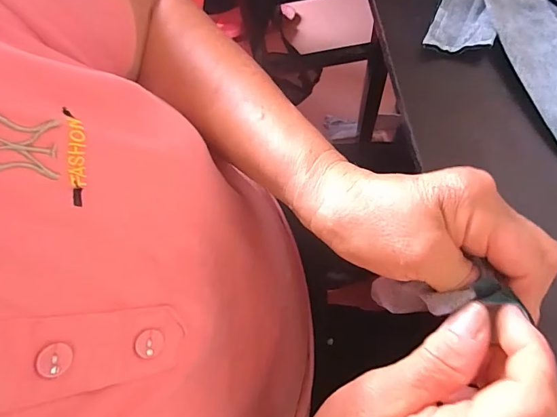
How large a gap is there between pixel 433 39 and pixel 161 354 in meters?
0.284

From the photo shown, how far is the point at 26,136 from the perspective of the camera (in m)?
0.171

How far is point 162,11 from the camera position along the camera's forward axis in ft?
0.956

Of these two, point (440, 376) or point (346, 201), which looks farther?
point (346, 201)

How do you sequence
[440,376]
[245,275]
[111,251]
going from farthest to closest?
[245,275] > [111,251] > [440,376]

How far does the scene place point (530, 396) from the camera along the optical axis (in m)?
0.144

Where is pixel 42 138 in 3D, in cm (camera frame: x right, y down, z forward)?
(-9.6, -2.9, 17.4)

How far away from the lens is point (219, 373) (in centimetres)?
23.0

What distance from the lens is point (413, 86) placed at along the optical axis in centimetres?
31.6

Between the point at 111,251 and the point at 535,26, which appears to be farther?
the point at 535,26

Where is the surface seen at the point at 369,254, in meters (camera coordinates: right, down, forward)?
(0.046, 0.023, 0.195)

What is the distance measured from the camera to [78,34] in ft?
0.755

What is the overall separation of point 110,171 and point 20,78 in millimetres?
49

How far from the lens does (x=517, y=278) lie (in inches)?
7.11

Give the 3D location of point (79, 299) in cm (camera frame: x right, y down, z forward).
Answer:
(-8.3, 3.8, 17.9)

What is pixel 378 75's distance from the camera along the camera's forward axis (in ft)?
2.767

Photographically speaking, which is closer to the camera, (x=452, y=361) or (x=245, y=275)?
(x=452, y=361)

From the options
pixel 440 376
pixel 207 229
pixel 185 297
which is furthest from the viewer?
pixel 207 229

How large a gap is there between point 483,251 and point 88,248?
17.9 centimetres

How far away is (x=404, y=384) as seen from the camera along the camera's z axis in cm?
16.9

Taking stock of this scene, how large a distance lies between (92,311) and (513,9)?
0.347 meters

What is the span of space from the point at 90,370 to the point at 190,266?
0.065m

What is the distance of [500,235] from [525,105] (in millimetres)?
159
